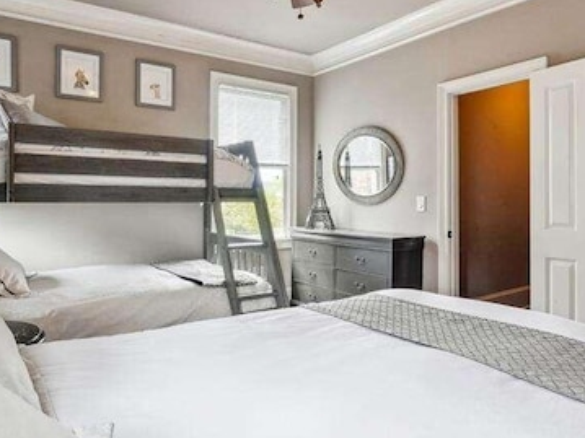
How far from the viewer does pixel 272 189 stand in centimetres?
491

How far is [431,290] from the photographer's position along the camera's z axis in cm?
378

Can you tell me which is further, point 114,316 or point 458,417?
point 114,316

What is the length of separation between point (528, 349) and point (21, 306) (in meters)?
2.48

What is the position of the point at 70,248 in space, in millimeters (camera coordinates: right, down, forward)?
(-1652, 219, 3993)

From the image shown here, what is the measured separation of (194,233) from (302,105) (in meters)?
1.68

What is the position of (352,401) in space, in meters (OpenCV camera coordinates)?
(0.14, 0.41, 1.12)

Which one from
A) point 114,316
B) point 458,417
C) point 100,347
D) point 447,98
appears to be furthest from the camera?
point 447,98

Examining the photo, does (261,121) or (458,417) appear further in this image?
(261,121)

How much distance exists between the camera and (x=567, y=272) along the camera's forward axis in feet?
9.28

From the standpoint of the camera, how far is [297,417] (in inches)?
41.4

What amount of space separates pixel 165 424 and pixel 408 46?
12.0 feet

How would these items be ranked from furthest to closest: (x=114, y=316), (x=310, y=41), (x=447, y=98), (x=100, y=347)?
(x=310, y=41) → (x=447, y=98) → (x=114, y=316) → (x=100, y=347)

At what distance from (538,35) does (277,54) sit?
2.46 metres

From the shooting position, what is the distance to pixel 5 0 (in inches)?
143

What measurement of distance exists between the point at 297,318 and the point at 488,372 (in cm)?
82

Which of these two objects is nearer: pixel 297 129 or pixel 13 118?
pixel 13 118

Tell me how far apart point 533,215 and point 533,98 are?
2.42 ft

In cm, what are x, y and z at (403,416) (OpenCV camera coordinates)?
(24, 41, 104)

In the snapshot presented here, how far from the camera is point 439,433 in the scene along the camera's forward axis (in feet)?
3.13

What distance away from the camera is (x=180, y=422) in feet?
3.48

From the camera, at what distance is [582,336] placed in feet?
5.19

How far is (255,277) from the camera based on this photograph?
346cm
